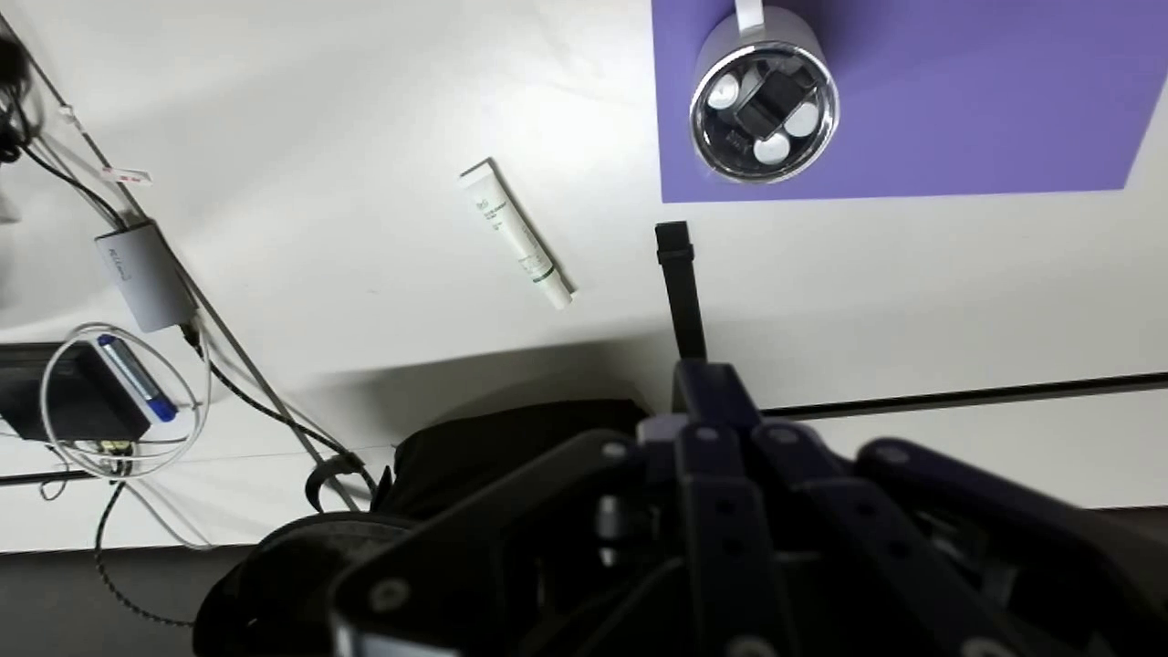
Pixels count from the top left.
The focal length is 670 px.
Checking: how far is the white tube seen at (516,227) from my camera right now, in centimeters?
Roughly 56.9 centimeters
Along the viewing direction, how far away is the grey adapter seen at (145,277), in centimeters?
Roughly 65.1 centimeters
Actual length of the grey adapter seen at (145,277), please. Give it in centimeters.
Roughly 10.1 centimeters
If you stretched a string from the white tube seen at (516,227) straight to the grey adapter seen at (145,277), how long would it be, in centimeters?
Roughly 37.9 centimeters
